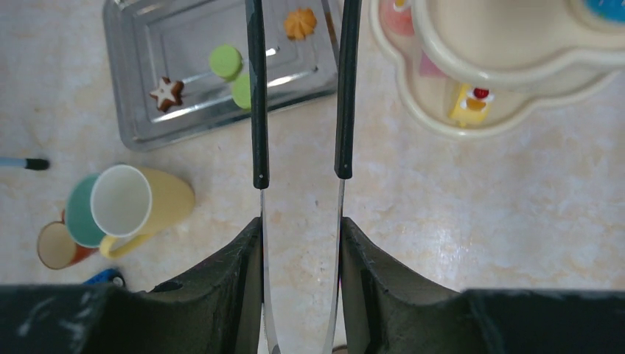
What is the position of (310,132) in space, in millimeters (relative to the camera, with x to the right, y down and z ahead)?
(-3, -61, 416)

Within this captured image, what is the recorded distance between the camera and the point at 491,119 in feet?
1.19

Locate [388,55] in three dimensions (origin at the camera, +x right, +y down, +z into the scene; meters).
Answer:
(0.093, -0.151, 0.389)

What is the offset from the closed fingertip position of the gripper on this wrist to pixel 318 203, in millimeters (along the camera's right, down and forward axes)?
(12, 11, 258)

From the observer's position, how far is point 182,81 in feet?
1.51

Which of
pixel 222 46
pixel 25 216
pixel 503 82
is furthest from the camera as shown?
pixel 25 216

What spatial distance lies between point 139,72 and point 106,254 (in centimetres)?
27.3

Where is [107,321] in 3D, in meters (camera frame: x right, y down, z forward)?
(-0.022, 0.015, 0.034)

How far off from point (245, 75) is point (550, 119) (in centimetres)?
37.4

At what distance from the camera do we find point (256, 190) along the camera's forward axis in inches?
16.87

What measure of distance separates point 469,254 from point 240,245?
1.109 ft

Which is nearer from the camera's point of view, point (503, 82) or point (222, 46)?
point (503, 82)

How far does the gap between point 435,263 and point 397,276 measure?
0.32m

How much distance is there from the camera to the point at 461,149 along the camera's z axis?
37.5 centimetres

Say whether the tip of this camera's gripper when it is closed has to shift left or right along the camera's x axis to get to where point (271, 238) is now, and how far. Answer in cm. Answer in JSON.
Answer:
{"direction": "left", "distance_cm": 5.0}

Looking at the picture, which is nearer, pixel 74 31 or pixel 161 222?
pixel 161 222

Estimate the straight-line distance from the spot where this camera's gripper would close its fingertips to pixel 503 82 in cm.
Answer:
20.3

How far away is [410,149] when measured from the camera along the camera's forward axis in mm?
387

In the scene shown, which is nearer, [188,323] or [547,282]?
[188,323]

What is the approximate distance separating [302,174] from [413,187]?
13.9 cm

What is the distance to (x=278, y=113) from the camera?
427mm

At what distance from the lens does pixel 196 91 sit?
0.46 meters

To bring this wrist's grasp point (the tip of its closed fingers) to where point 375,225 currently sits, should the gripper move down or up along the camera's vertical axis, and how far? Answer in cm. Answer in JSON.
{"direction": "down", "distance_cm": 3.6}

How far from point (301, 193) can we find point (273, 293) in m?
0.13

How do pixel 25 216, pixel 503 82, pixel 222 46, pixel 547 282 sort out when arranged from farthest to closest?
pixel 25 216, pixel 222 46, pixel 547 282, pixel 503 82

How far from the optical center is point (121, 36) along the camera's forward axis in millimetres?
486

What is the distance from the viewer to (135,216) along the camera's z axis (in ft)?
1.25
